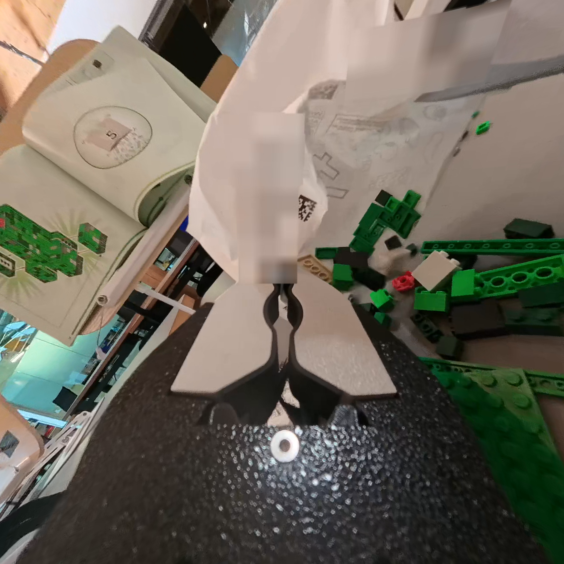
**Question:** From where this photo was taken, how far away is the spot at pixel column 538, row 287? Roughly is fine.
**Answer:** 10 cm.

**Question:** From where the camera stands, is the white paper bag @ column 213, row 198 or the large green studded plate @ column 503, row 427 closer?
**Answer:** The large green studded plate.

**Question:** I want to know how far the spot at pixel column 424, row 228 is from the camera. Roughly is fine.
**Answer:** 18 cm.

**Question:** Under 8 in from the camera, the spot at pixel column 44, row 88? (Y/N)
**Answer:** N.

